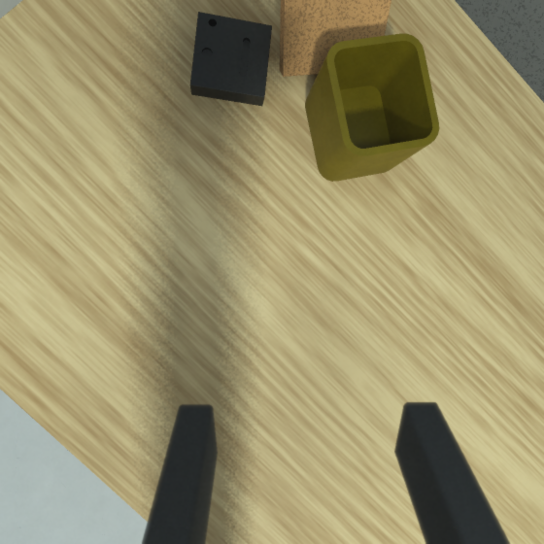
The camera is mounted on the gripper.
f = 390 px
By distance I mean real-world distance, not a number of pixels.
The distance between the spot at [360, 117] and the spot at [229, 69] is 157 millimetres.
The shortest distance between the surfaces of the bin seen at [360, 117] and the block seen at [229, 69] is 48 millimetres.
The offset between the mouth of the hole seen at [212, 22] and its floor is 8 millimetres.
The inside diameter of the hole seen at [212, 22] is 9 millimetres.
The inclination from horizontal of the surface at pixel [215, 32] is 0 deg.
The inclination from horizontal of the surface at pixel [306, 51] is 48 deg.
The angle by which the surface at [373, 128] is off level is 0 deg.
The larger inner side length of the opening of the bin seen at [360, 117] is 94 millimetres.
